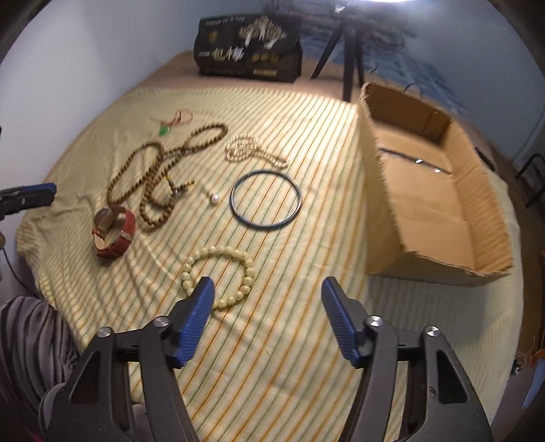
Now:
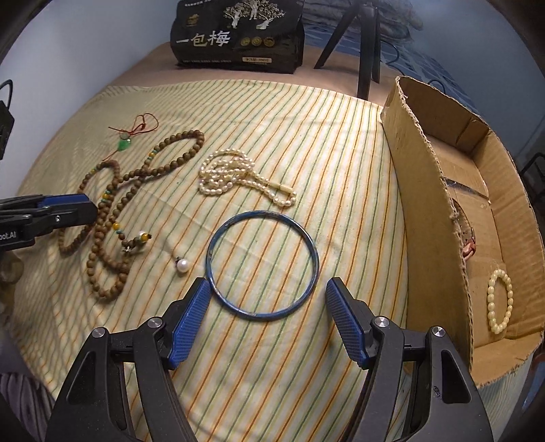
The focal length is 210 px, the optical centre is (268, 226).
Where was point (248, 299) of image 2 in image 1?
[256, 217]
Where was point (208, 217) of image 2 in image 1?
[232, 173]
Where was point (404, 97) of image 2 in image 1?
[364, 97]
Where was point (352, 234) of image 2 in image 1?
[325, 184]
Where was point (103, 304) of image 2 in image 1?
[148, 232]
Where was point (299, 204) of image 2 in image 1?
[291, 166]
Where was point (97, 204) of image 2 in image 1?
[147, 169]
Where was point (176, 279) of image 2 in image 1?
[209, 208]
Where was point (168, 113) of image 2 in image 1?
[197, 111]
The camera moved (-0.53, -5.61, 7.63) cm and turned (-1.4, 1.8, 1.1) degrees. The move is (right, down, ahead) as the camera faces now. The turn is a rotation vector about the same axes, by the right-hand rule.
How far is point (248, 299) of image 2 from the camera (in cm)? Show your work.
In image 1: (256, 217)
Lens distortion: small
With the camera's turn undone = (256, 217) rotated by (1.4, -1.8, -1.1) degrees = (249, 212)
Disparity in y = 212 − 299 = -87 px
Pixels from centre = 212 − 226 = -14 px
Depth = (focal length × move down − pixels from centre × move ahead) ÷ disparity = (210 × (-5.61) − (-14) × 7.63) ÷ (-87) = (-1178.1 − (-106.82)) ÷ (-87) = -1071.28 ÷ (-87) = 12.3 cm
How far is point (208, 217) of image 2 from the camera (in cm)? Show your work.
In image 1: (232, 173)
Lens distortion: small
With the camera's turn undone = (232, 173) rotated by (1.4, -1.8, -1.1) degrees = (224, 168)
Disparity in y = 168 − 217 = -49 px
Pixels from centre = 168 − 226 = -58 px
Depth = (focal length × move down − pixels from centre × move ahead) ÷ disparity = (210 × (-5.61) − (-58) × 7.63) ÷ (-49) = (-1178.1 − (-442.54)) ÷ (-49) = -735.56 ÷ (-49) = 15.0 cm
